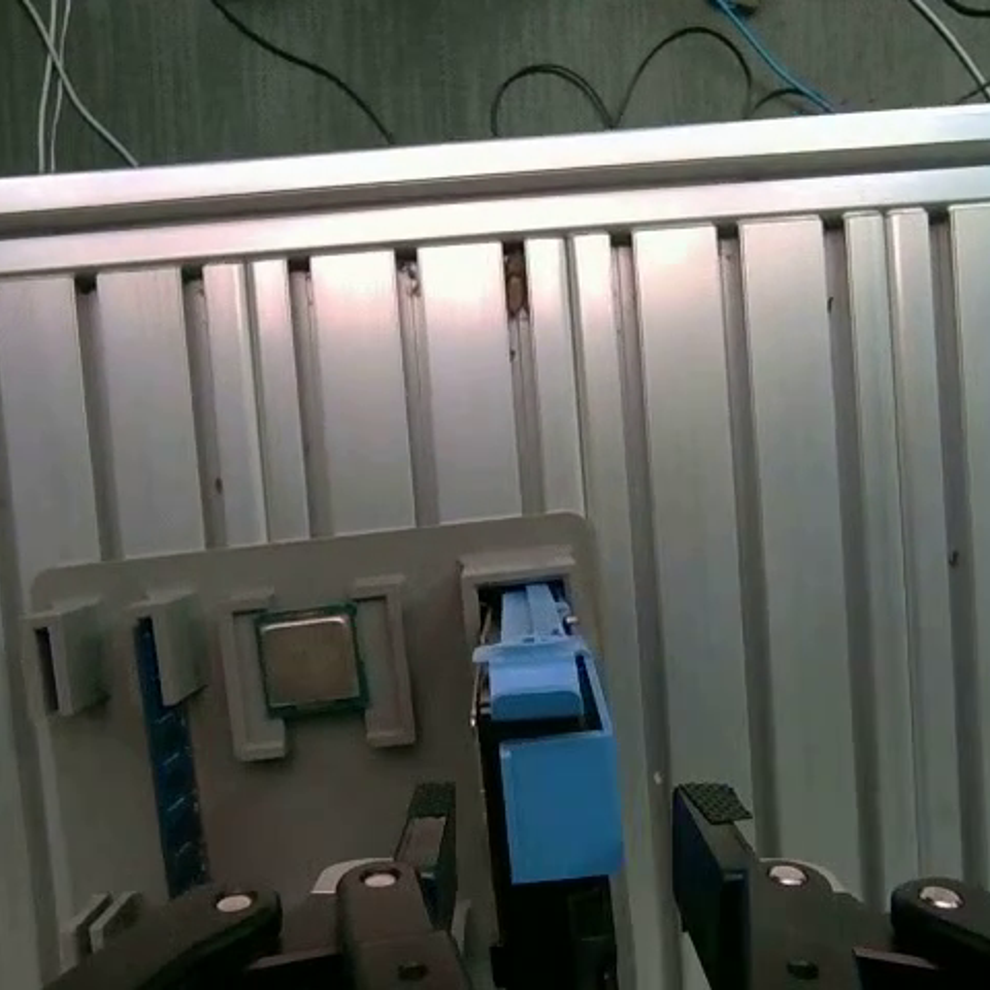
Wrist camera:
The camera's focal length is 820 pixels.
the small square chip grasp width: 3.6 centimeters
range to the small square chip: 28.7 centimeters
